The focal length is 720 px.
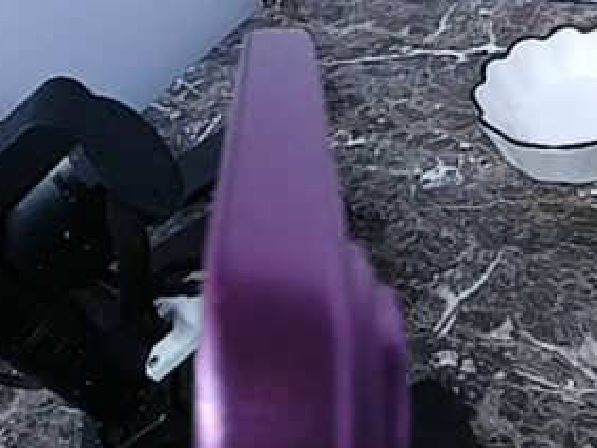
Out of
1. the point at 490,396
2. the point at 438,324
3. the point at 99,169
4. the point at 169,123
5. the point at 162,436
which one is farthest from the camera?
the point at 169,123

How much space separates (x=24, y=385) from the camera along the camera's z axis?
0.500 metres

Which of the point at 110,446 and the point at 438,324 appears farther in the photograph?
the point at 438,324

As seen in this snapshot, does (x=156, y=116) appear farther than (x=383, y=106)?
Yes

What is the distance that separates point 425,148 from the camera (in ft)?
1.766

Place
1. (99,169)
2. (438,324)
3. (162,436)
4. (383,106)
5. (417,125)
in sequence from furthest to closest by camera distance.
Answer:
(383,106), (417,125), (438,324), (162,436), (99,169)

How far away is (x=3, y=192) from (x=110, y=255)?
49 mm

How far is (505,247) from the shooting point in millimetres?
438

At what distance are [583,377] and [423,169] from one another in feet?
0.705

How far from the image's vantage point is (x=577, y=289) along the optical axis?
0.392 meters

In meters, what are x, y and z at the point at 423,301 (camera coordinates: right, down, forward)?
(0.076, 0.047, 0.431)

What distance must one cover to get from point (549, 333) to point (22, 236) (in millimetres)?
276

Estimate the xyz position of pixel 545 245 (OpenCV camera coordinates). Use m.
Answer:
(0.152, 0.012, 0.426)

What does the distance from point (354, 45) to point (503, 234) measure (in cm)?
32.3

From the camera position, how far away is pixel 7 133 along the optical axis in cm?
25.6

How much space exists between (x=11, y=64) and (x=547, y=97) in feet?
1.761

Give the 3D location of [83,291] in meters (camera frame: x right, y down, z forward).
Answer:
(-0.093, 0.029, 0.302)

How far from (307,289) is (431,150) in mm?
504

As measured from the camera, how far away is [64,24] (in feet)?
2.458

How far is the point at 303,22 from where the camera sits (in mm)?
784

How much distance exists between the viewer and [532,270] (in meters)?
0.416

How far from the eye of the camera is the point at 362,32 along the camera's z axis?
713 millimetres

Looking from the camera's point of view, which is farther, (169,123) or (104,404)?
(169,123)
